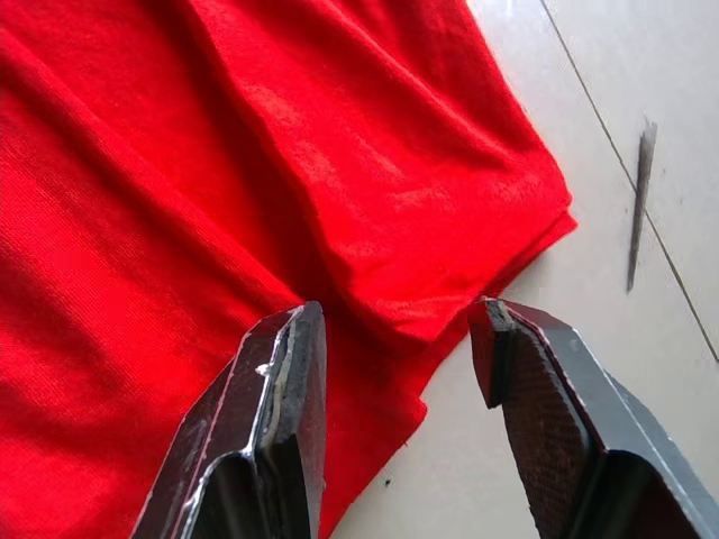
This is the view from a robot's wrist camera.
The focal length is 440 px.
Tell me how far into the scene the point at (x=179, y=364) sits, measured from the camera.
The point at (x=179, y=364) sits 0.097 metres from the camera.

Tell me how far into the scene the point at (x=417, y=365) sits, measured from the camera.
The point at (x=417, y=365) sits 0.121 metres from the camera.

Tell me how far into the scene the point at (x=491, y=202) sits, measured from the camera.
The point at (x=491, y=202) sits 0.126 metres from the camera.

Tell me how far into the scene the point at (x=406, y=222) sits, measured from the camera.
The point at (x=406, y=222) sits 0.113 metres from the camera.

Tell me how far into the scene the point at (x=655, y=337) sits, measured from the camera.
The point at (x=655, y=337) sits 0.178 metres from the camera.

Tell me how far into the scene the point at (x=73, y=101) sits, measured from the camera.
The point at (x=73, y=101) sits 0.092 metres from the camera.

